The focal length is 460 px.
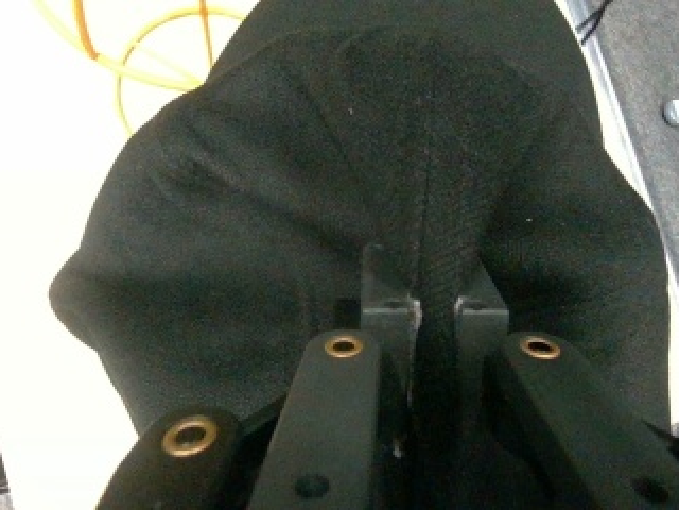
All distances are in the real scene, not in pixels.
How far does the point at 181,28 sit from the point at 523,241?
386 millimetres

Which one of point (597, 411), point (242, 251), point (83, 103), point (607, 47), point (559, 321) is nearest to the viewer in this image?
point (597, 411)

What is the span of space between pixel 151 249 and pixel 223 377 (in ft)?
0.154

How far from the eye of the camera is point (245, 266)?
0.145 meters

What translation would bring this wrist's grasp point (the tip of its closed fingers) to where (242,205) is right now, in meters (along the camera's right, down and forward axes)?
(-0.047, -0.023, 0.040)

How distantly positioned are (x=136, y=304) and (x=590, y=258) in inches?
5.40

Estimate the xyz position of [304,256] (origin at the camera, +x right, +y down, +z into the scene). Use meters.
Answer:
(-0.010, 0.000, 0.142)

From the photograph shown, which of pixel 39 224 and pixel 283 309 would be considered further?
pixel 39 224

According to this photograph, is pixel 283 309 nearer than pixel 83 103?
Yes

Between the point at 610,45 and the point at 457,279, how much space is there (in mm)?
1505

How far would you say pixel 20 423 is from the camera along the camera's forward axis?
0.345 meters

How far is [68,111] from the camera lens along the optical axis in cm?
38.2

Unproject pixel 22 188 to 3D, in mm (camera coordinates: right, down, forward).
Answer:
(-243, -52, 369)

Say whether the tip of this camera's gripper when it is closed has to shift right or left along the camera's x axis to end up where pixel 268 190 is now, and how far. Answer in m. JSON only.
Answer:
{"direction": "left", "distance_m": 0.038}

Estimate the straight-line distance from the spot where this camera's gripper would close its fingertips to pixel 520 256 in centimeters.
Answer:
4.0

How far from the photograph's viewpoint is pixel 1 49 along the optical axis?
0.379m

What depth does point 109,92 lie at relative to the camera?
389 millimetres

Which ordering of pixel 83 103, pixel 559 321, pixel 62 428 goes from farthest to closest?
pixel 83 103 > pixel 62 428 > pixel 559 321

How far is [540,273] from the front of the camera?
0.416 feet

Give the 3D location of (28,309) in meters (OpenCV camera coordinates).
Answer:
(-0.232, 0.040, 0.358)

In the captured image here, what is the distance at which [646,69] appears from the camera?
1.266m

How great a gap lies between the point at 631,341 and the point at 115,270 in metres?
0.157

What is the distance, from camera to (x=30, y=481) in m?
0.341

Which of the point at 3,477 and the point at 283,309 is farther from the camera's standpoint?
the point at 3,477

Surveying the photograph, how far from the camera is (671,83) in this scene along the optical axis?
127.9 cm

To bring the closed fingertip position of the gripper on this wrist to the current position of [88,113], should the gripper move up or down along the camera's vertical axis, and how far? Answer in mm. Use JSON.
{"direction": "up", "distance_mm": 121}

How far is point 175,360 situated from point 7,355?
0.288m
